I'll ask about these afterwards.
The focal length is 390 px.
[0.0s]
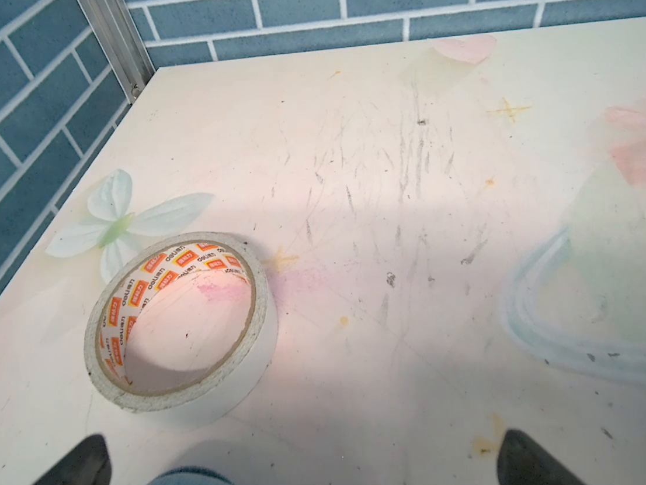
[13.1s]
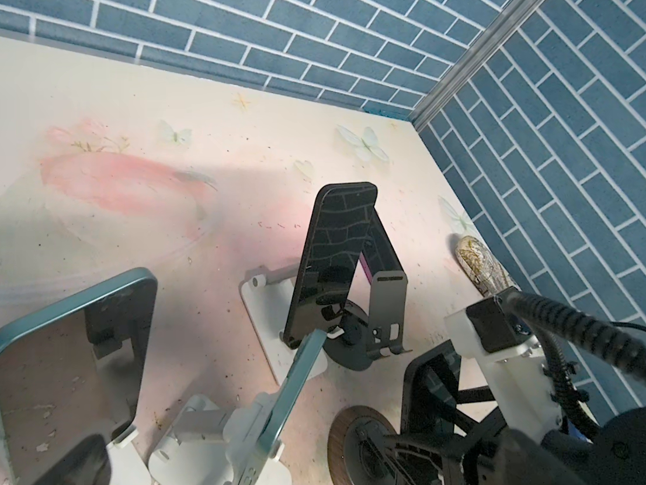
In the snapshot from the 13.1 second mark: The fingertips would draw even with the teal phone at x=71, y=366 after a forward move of 0.073m.
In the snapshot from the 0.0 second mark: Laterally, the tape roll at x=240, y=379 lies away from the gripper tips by 0.025m to the left.
